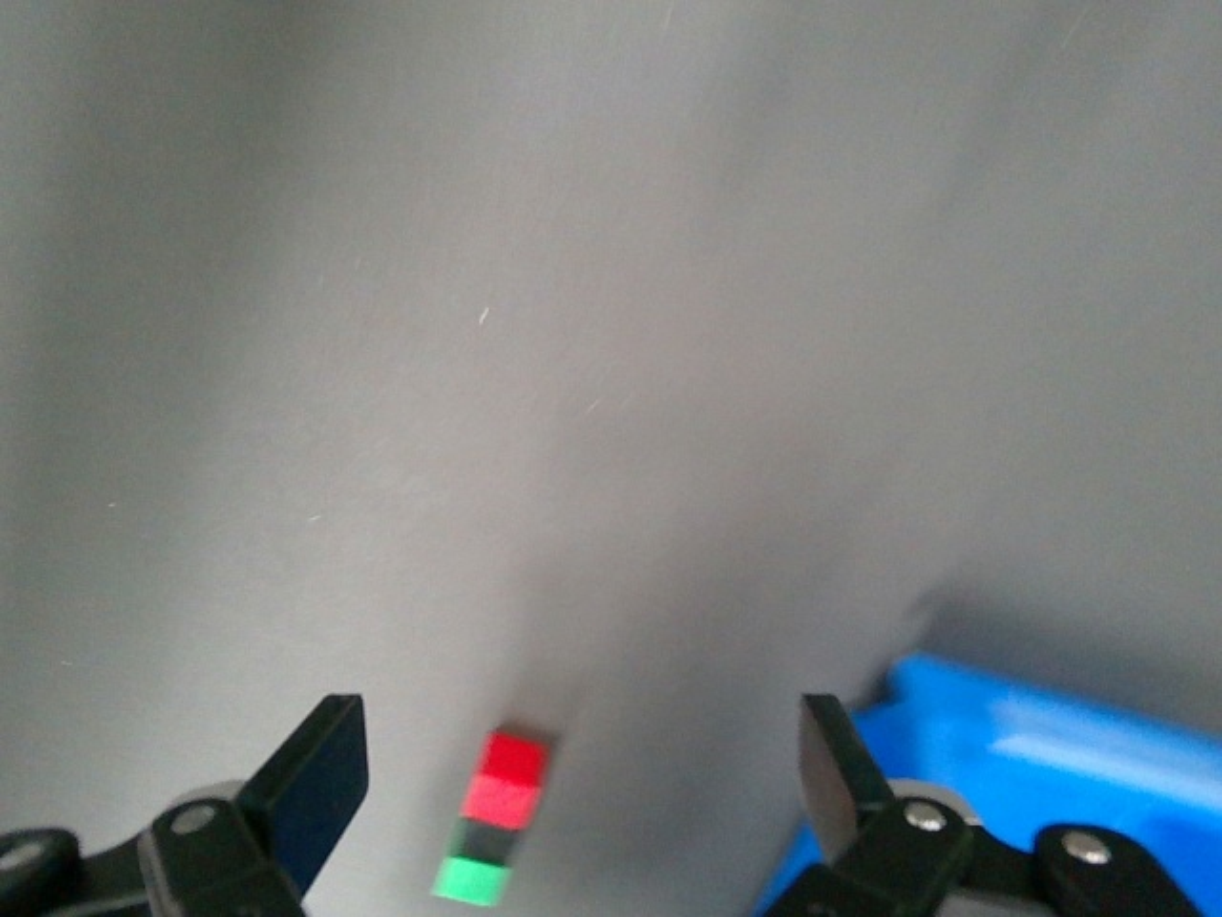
Need depth of the red cube at 506,784 from the camera. -> Along the camera's viewing axis, the red cube at 506,784 is 42.9 cm out.
In three-dimensional space, how far apart are the green cube at 464,879 and the red cube at 506,784? -> The distance of the green cube at 464,879 from the red cube at 506,784 is about 10.3 cm.
Test: the red cube at 506,784 width greater than 1.9 cm? -> Yes
From this vantage point, how far off is the green cube at 464,879? -> Seen from the camera, the green cube at 464,879 lies at a depth of 47.7 cm.
